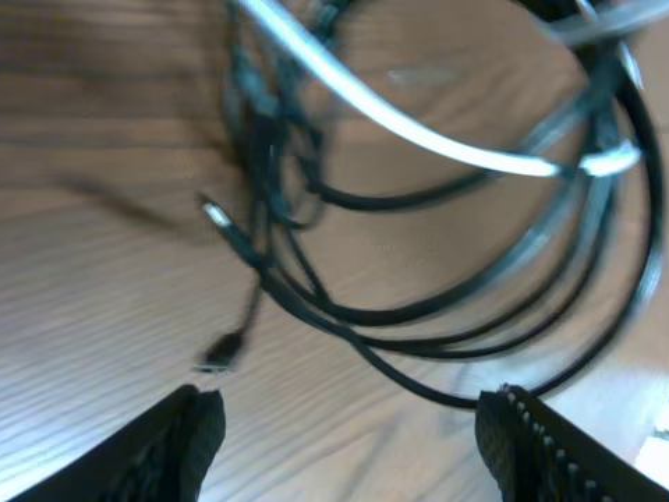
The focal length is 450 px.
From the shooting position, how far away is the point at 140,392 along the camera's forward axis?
209mm

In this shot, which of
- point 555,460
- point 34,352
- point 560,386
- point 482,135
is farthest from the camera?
point 560,386

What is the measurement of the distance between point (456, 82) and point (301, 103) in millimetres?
165

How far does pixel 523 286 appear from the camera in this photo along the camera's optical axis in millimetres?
417

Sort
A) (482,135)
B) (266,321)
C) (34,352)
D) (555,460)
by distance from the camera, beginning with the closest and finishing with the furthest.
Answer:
(555,460) < (34,352) < (266,321) < (482,135)

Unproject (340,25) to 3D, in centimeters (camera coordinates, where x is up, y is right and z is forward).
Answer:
(15.0, 0.5, 30.1)

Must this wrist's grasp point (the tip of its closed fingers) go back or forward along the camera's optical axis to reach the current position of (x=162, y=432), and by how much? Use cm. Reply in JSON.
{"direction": "back", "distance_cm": 1.8}

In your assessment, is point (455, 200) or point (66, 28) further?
point (455, 200)

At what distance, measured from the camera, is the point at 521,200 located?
1.397 feet

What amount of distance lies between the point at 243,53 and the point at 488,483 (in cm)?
36.6

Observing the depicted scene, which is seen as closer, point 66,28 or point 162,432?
point 162,432

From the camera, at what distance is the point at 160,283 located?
0.716ft

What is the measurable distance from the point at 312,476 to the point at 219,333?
0.337ft

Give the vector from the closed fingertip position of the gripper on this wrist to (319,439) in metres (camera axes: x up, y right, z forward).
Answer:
(-0.077, -0.011, 0.171)

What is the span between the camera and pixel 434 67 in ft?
1.18

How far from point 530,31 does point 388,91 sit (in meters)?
0.25

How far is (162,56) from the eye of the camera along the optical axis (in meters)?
0.23

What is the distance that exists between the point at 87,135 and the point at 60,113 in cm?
1.3

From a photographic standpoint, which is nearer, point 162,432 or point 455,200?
point 162,432

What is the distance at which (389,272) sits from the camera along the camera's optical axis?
12.26 inches

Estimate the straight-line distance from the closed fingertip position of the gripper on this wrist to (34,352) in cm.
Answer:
15.4

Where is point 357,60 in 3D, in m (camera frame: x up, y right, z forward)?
(0.130, 0.016, 0.308)

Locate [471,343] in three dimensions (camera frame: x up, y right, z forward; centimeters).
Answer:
(-7.5, 11.2, 36.2)

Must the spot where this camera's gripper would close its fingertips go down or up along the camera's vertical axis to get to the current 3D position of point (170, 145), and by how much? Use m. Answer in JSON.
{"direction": "up", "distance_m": 0.086}

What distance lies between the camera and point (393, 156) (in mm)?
322

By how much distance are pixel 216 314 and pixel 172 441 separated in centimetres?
15.6

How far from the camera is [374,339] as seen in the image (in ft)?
0.98
